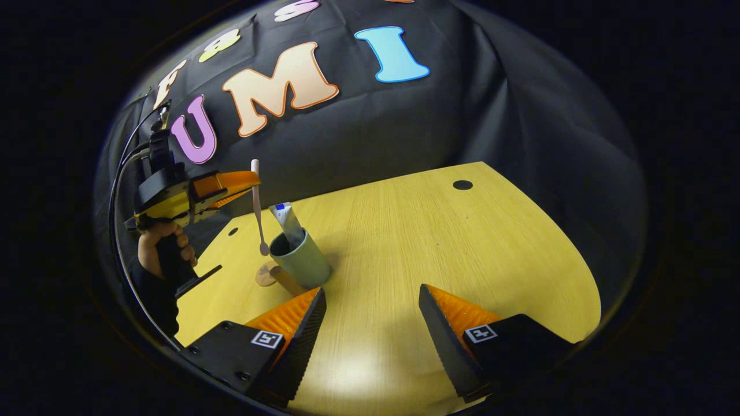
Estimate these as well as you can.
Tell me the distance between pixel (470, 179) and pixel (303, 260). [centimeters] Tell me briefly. In the real scene, pixel (470, 179) and pixel (303, 260) are separated by 45.8 cm, point to point.
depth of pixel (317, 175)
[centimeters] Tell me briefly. Looking through the camera, pixel (317, 175) is about 58.8 cm away.
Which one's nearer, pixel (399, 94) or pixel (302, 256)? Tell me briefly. In the comparison between pixel (399, 94) and pixel (302, 256), the closer to the camera is pixel (302, 256).
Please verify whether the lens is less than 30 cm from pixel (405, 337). yes
